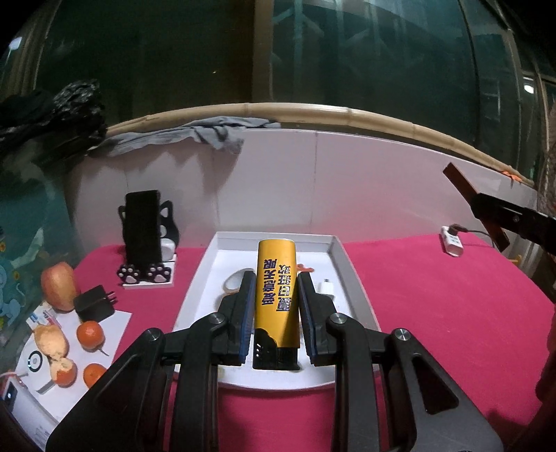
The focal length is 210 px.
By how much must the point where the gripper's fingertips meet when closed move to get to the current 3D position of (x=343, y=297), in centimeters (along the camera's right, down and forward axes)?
(11.6, 8.1, 20.4)

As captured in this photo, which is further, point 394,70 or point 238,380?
point 394,70

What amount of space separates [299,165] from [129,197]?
33.5 centimetres

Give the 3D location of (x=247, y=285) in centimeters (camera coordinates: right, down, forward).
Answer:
(-1.4, 2.9, 10.4)

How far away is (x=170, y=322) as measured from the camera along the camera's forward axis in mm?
268

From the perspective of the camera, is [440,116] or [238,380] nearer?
[238,380]

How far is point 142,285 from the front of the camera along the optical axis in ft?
1.037

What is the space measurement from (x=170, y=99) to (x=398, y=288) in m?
0.670

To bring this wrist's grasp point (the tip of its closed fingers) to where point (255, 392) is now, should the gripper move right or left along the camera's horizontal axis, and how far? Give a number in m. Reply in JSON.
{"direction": "left", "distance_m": 0.022}

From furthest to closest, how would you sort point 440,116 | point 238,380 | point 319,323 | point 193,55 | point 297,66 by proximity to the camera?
1. point 440,116
2. point 297,66
3. point 193,55
4. point 238,380
5. point 319,323

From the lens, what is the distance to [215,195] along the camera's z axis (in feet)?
1.340

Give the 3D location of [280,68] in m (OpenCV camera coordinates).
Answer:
(0.015, -0.446, 0.480)

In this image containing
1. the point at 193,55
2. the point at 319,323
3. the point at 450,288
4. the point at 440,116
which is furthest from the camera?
the point at 440,116

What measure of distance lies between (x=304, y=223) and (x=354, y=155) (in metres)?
0.183

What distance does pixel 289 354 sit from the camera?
0.096 m

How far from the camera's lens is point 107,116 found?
0.402 m

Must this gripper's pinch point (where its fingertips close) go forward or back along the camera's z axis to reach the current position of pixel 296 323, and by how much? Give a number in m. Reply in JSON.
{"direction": "back", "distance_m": 0.026}

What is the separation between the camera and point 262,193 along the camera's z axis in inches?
16.60

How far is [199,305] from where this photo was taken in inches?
11.94

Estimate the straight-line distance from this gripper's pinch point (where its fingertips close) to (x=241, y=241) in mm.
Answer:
319

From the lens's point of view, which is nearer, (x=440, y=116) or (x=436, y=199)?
(x=436, y=199)

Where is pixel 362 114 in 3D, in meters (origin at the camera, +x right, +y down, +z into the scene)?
(0.197, -0.255, 0.404)

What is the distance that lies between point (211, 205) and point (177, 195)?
0.243ft

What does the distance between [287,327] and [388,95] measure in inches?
29.96

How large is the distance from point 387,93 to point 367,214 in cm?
45.1

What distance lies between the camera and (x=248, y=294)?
97mm

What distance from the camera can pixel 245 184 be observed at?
0.409 m
